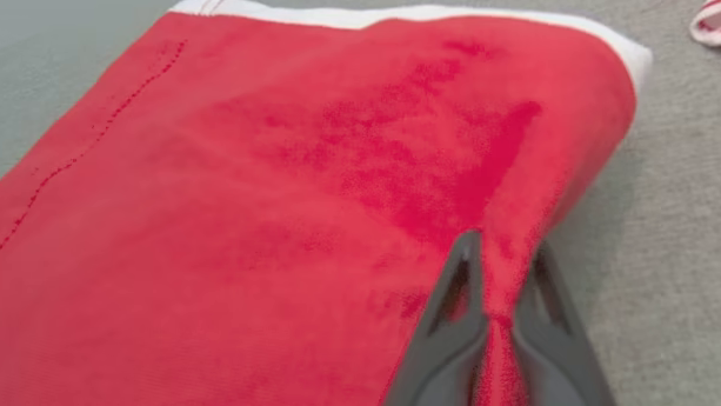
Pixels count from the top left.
### What depth would a depth sensor at the camera report for point (622,248)? Roughly is fine.
5 inches

### Of point (38,100) and point (642,113), which one is farther from the camera?
Point (38,100)

### i need the depth for point (699,147)
Roughly is fine.
6 inches

### Need depth of point (636,8) from the camera. Roughly is fine.
8 inches

### How far is it from point (38,100) over to point (642,113)? Roughly is fine.
12 inches

